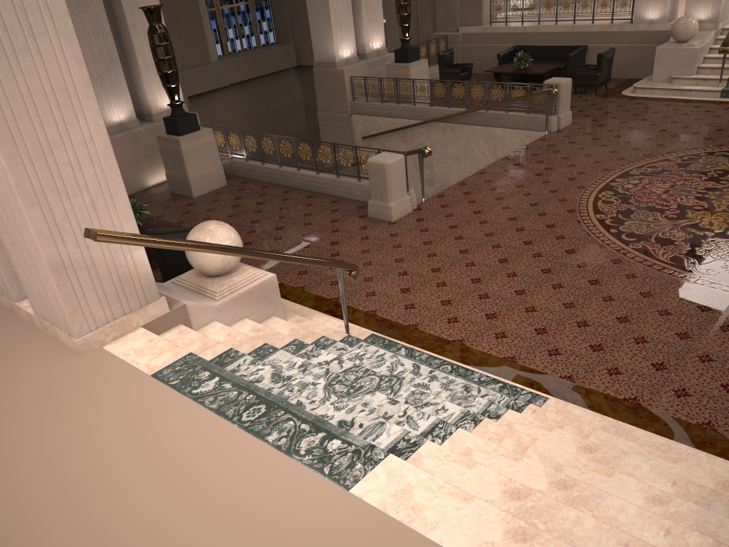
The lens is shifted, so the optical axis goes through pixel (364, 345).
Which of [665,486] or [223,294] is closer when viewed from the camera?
[665,486]

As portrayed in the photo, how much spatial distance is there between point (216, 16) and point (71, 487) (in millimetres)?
19694

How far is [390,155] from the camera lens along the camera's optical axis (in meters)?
8.40

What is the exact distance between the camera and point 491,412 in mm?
4284

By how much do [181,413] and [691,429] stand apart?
3.58 m

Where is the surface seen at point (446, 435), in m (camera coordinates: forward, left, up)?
(3.75, -0.49, -0.54)

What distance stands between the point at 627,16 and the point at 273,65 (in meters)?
10.7

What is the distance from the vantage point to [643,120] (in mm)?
11409

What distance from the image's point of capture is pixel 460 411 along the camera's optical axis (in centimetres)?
412

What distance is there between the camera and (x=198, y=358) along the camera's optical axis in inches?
169

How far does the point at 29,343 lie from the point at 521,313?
4346 millimetres

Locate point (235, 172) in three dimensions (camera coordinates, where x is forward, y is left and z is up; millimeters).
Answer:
(11167, 2300, 3088)

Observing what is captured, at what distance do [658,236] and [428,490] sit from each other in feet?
18.6

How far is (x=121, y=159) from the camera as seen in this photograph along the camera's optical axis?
34.9 ft

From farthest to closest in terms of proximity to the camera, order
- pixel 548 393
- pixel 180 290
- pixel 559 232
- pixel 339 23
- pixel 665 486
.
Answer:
pixel 339 23 > pixel 559 232 > pixel 180 290 > pixel 548 393 > pixel 665 486

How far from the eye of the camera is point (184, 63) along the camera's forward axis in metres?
18.4

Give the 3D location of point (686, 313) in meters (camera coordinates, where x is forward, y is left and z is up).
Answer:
(5.87, -3.02, 0.30)

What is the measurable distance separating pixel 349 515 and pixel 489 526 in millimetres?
646

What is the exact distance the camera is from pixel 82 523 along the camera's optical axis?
3.10 m

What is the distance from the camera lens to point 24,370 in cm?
440

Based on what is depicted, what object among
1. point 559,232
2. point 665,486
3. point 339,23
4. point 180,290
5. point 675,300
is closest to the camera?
point 665,486

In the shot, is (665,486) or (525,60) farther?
(525,60)

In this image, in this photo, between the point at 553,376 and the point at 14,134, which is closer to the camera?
the point at 14,134
